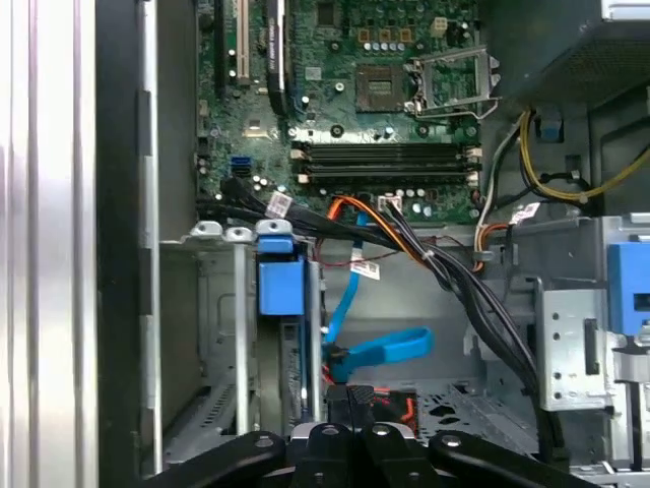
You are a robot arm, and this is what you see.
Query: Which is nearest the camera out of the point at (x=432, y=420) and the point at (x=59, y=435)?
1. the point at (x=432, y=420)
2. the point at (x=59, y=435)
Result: 1
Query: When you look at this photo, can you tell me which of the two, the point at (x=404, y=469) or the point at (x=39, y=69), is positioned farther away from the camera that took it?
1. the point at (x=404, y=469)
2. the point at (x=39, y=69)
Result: 2
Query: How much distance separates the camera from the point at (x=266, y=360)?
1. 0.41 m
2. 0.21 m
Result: 2
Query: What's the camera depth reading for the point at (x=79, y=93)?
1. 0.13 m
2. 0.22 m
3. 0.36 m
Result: 3
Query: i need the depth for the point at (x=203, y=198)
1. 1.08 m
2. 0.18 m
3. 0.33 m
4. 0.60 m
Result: 3
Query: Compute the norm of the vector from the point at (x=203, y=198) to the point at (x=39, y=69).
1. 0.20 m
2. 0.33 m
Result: 1
